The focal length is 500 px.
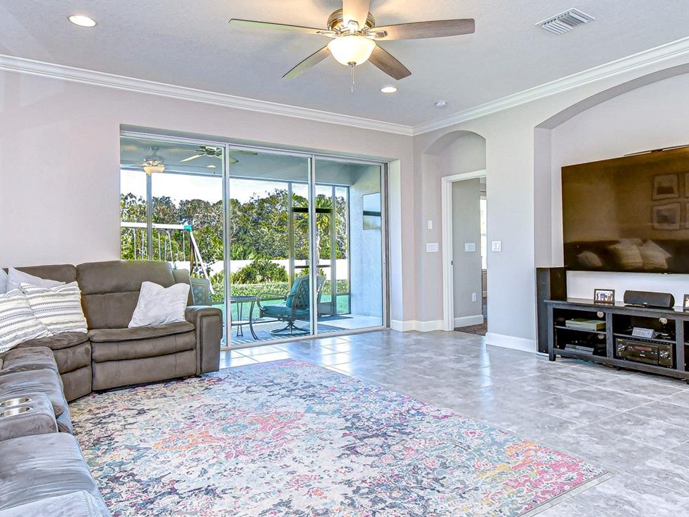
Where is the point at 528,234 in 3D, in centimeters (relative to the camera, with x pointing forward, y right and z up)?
(526, 193, 27)

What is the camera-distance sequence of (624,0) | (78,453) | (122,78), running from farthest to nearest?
(122,78), (624,0), (78,453)

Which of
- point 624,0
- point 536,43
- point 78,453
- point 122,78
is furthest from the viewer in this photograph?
point 122,78

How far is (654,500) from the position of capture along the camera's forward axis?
2.22m

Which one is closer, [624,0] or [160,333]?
[624,0]

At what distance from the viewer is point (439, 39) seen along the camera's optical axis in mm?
3767

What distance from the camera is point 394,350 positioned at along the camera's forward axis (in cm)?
544

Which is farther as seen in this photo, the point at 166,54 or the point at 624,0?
the point at 166,54

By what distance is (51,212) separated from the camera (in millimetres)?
4451

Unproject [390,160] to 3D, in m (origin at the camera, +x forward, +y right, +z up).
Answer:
(6.76, 0.62, 1.34)

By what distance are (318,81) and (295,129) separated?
1.15 m

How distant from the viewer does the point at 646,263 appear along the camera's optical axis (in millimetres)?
4428

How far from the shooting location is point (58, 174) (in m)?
4.46

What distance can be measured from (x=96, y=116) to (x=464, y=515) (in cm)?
447

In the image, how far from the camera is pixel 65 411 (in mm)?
2383

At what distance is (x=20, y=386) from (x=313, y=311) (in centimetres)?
400

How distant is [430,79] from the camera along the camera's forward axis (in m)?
4.65

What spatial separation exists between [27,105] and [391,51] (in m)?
3.17

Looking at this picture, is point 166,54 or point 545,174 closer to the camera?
point 166,54

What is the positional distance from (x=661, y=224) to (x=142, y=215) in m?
4.82

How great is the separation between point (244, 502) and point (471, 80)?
4.07 m

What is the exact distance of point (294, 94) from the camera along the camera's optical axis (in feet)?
16.9

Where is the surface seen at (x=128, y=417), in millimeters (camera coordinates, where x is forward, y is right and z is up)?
(3336, -1418, -1039)
